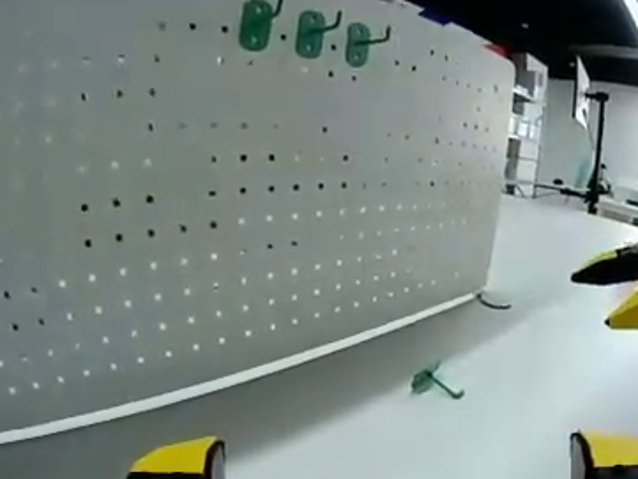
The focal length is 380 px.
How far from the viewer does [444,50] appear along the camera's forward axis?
0.378m

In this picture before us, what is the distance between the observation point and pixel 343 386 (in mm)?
340

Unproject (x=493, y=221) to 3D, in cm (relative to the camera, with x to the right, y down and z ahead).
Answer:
(26.3, -3.0, 52.3)

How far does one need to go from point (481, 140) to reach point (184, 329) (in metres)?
0.421

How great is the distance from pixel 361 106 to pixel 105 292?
276 mm

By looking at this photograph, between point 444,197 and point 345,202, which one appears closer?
point 345,202

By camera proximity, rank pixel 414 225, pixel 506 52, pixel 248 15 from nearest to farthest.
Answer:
pixel 248 15, pixel 414 225, pixel 506 52

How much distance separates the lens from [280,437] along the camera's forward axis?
0.271 meters

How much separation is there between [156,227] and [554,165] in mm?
5245

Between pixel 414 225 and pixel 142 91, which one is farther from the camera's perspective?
pixel 414 225

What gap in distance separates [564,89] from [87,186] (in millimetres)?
5544

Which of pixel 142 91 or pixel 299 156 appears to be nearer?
pixel 142 91

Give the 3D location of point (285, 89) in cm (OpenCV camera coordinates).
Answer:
(-3.2, -12.5, 29.7)

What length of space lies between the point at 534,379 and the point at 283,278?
0.282m

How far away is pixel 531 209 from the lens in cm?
150.5

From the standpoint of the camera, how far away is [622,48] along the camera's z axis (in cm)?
308.0

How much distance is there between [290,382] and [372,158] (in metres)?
0.234

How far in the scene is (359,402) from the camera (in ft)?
1.037

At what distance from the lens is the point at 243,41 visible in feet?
0.868

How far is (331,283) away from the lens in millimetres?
378

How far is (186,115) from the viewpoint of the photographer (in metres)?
0.260

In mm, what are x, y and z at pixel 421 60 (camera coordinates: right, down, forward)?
(103, -197, 366)

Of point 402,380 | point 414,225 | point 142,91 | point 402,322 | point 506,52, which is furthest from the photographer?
point 506,52
